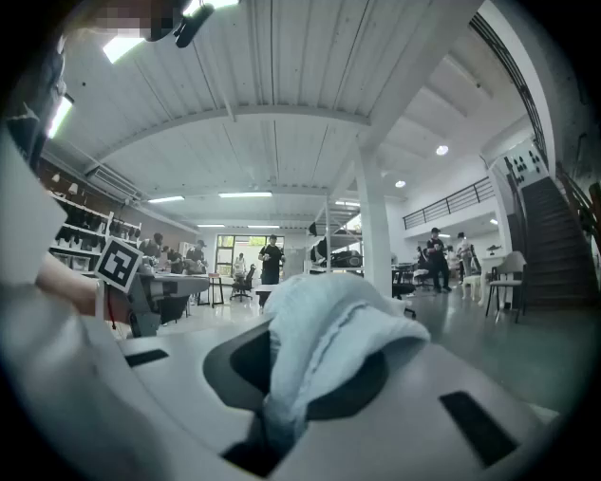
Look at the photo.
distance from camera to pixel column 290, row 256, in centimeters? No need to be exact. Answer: 588 centimeters from the camera.
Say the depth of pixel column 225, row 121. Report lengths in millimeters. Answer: Roughly 1418 millimeters from the viewpoint.
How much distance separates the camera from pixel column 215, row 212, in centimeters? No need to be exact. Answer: Depth: 450 centimeters.
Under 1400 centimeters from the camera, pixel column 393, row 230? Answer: Yes.
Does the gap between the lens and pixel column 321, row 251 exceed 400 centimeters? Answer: No.
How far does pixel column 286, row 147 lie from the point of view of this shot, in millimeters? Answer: About 2090 millimeters from the camera.
